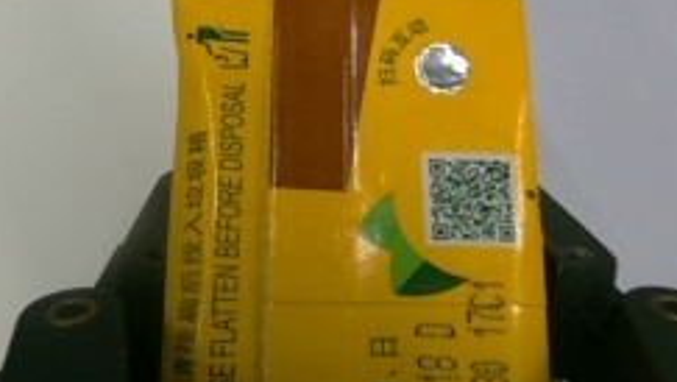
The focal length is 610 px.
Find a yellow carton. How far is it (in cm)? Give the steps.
Pixel: (358, 347)
Endpoints: (171, 253), (541, 253)
Apparent span = 541 - 171 = 370 px
True span ~ 4.5 cm
Depth = focal length * true span / apparent span = 610 * 4.5 / 370 = 7.4 cm
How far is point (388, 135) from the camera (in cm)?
7.4
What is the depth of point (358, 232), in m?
0.07
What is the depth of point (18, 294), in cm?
25.1
